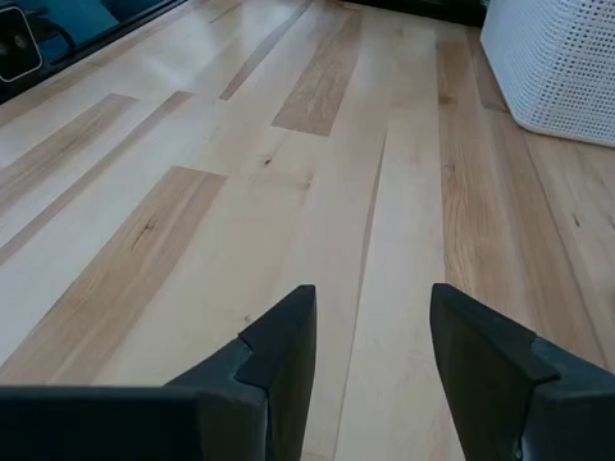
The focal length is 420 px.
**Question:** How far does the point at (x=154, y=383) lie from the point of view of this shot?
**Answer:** Around 0.170 meters.

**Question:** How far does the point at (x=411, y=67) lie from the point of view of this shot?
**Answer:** Around 0.453 meters.

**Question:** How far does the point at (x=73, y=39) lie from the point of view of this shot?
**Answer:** Around 0.395 meters.

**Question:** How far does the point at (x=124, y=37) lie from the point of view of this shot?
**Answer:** Around 0.431 meters.

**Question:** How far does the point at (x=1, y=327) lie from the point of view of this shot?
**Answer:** Around 0.182 meters.

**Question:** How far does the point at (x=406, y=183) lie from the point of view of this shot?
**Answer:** Around 0.287 meters.

